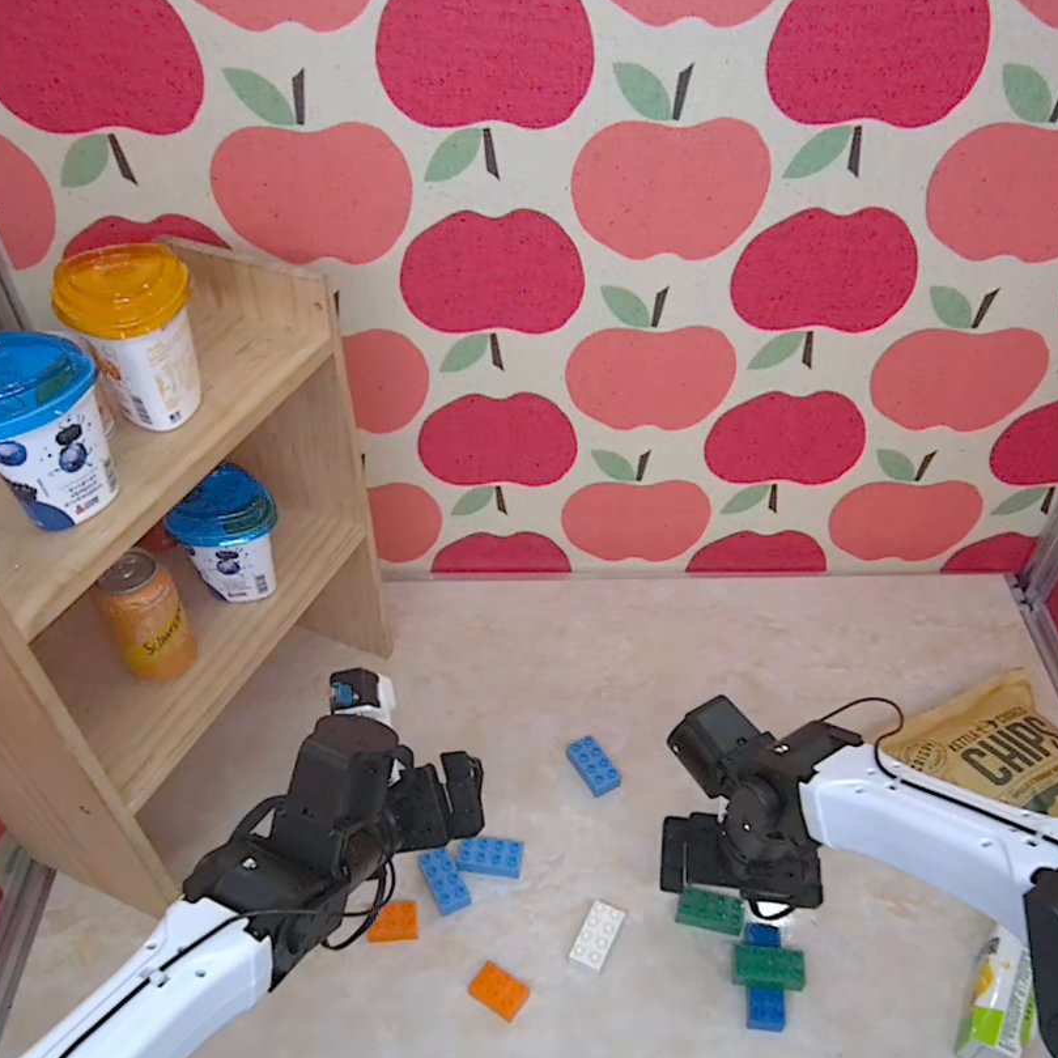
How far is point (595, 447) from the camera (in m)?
1.128
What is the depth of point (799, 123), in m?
0.869
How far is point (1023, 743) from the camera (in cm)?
97.7
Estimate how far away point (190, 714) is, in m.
0.838
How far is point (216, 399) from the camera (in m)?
0.766
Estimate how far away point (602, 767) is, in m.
1.035
